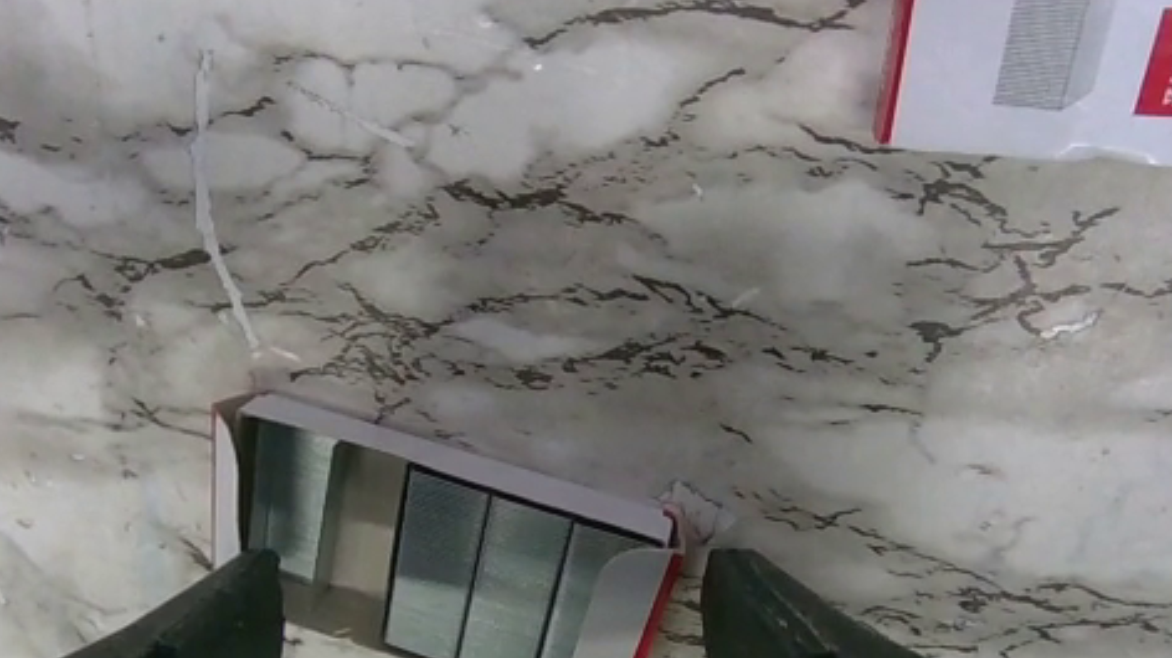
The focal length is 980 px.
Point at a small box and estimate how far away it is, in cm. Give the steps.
Location: (492, 572)
Edges: (215, 496), (656, 623)
Span in pixels = sqrt((656 - 215)^2 + (623 - 496)^2) = 459 px
True span: about 7.2 cm
Distance = focal length * true span / span in pixels = 980 * 7.2 / 459 = 15.4 cm
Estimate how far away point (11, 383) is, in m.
0.17
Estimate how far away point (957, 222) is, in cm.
11.8
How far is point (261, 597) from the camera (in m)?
0.14
